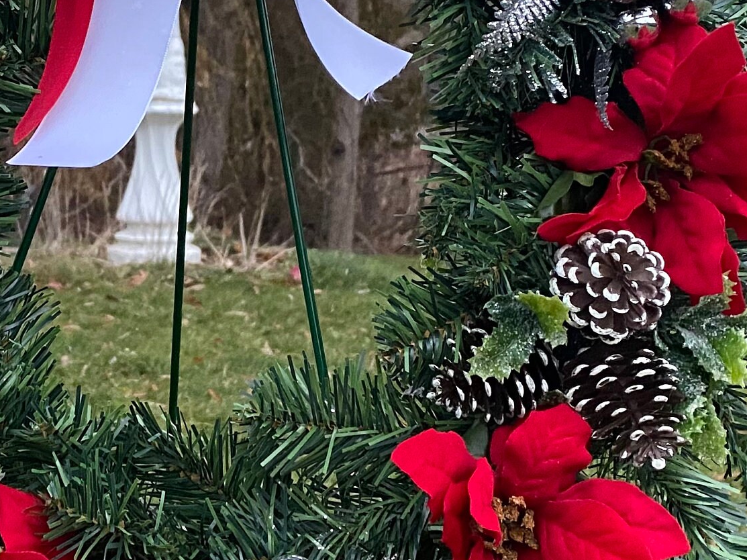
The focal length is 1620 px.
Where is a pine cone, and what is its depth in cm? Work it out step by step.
Location: (493, 391)
Edge pixels: (429, 385), (558, 381)
Span in the image = sqrt((558 - 429)^2 + (385 - 381)^2) = 129 px
Real span: about 5.6 cm
Depth = focal length * real span / span in the image = 1620 * 5.6 / 129 = 70.3 cm
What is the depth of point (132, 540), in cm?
65.9
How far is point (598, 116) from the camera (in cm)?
70.5
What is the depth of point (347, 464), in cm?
69.6
